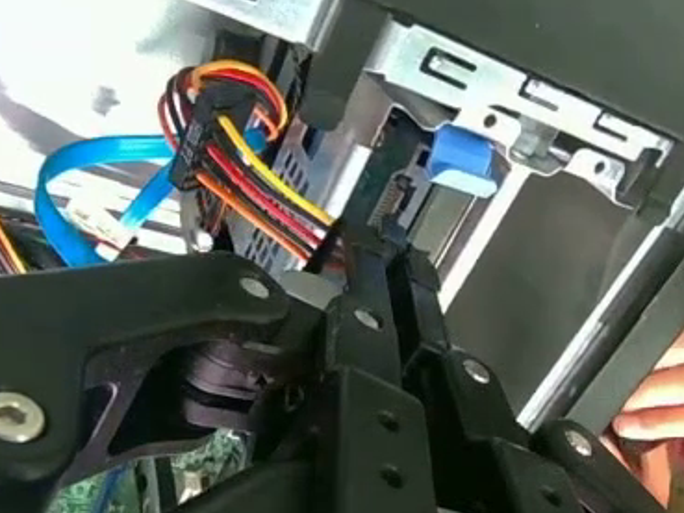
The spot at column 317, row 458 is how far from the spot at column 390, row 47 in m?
0.089 m.
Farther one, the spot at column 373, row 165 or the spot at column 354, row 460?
The spot at column 373, row 165.
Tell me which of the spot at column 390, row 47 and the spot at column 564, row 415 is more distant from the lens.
The spot at column 564, row 415.
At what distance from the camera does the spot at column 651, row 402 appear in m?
0.424 m.
